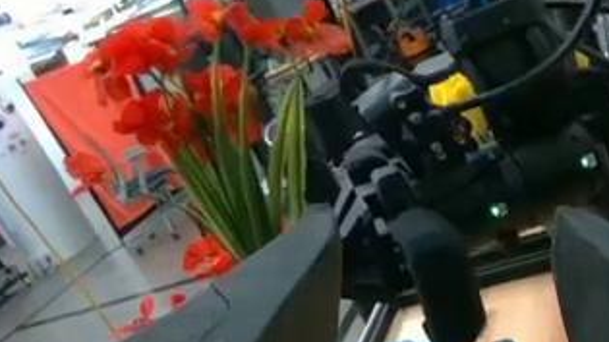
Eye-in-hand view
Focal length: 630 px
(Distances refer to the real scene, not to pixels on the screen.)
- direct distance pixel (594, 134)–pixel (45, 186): 241 in.
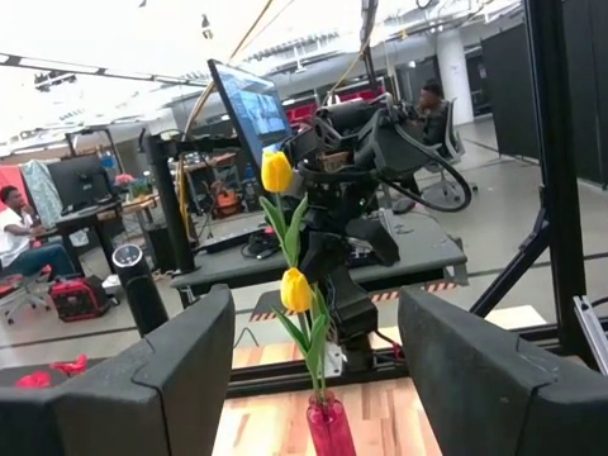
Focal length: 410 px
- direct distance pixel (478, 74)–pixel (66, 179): 197 in.
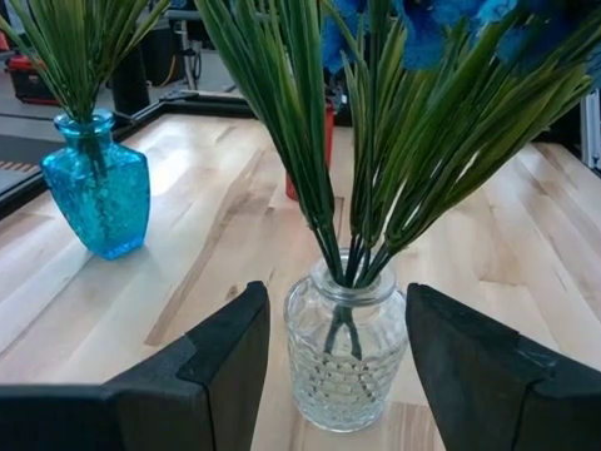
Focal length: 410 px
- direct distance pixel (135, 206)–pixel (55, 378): 6 in.
